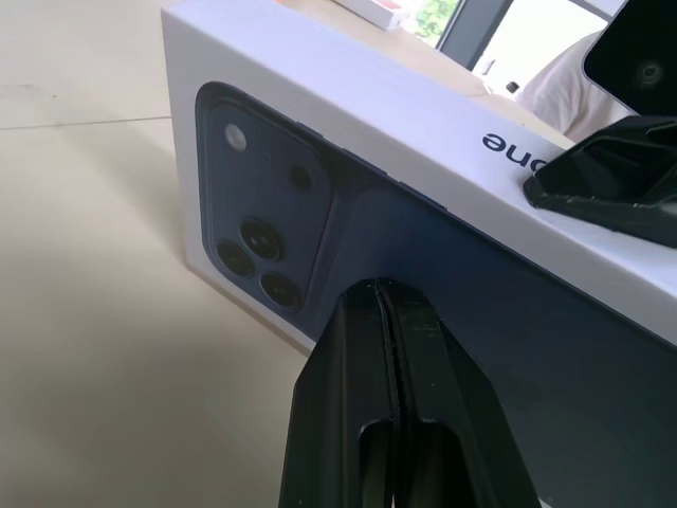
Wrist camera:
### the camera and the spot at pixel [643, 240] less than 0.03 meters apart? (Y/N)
N

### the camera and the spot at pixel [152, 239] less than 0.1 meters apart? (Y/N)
N

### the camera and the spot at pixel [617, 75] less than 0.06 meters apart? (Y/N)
N

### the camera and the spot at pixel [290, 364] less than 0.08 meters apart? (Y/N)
N

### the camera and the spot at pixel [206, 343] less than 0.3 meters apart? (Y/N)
Y

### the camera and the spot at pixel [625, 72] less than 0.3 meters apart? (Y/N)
Y

